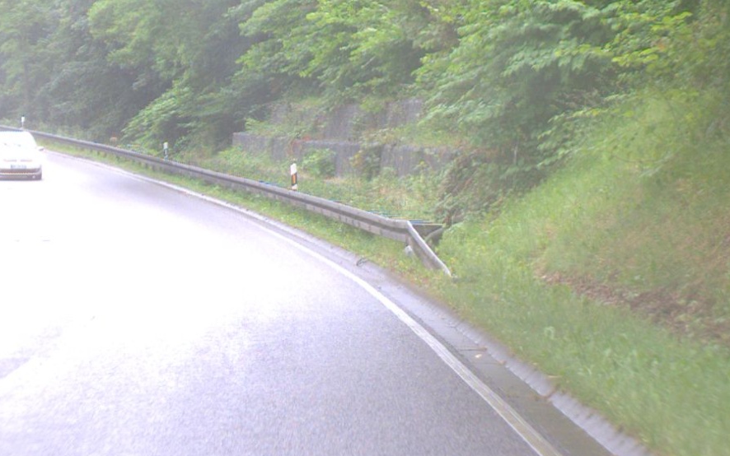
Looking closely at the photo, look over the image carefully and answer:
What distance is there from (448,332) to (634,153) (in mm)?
14399

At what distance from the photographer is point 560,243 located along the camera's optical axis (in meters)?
37.4

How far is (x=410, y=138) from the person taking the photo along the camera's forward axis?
192 ft

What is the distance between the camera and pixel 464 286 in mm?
31371

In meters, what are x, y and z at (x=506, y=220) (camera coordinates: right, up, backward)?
(2.17, 0.12, -43.46)

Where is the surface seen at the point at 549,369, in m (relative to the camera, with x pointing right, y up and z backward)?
(1.37, -1.05, -21.03)

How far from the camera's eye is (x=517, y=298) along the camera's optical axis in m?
28.8

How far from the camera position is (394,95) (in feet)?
214

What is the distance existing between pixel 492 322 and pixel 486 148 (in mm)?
20957

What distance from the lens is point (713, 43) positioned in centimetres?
3509

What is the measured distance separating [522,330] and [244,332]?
2.64 metres

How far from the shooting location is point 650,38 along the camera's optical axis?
42.7 metres

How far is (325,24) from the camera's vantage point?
7359cm

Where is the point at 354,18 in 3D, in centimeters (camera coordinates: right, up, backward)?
(-25, 520, -7032)

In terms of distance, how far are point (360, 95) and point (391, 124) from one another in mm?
6773

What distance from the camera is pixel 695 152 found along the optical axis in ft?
112

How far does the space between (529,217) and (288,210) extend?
2420cm
